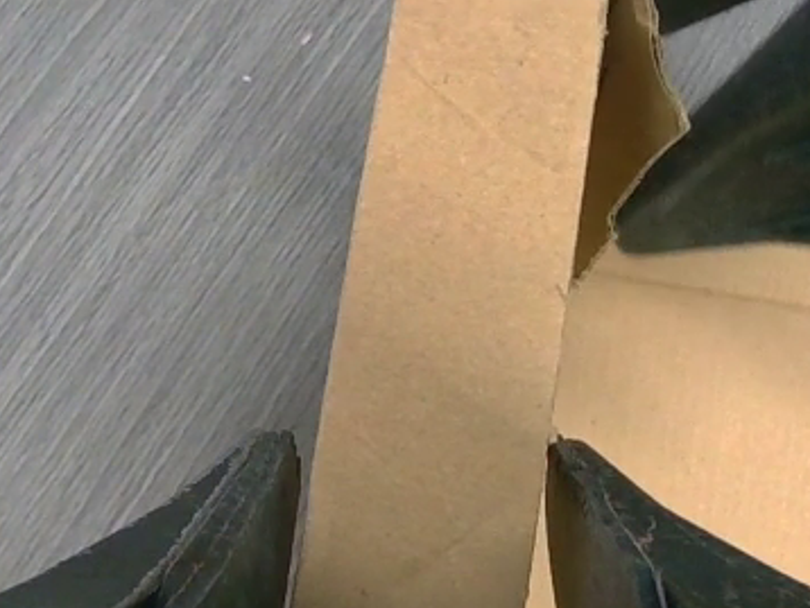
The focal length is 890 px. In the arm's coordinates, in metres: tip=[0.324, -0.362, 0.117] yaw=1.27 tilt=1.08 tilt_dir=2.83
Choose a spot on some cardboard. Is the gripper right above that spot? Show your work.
Cardboard: at (802, 396)
Going straight down, the gripper lands at: (418, 452)
Error right in the picture ≈ 0.110 m
Error up in the picture ≈ 0.024 m
Picture right, in the arm's axes = (cos(yaw), sin(yaw)) = (cos(1.27), sin(1.27)) = (0.296, 0.955)
Picture up, in the arm's axes = (-sin(yaw), cos(yaw)) = (-0.955, 0.296)
Move = error right * picture right + error up * picture up = 0.110 * (0.296, 0.955) + 0.024 * (-0.955, 0.296) = (0.010, 0.112) m
Target = tip + move = (0.324, -0.362) + (0.010, 0.112) = (0.334, -0.250) m
Distance to move = sqrt(0.010^2 + 0.112^2) = 0.112 m
Lined up (within 0.02 m)? 0.112 >= 0.02, so no
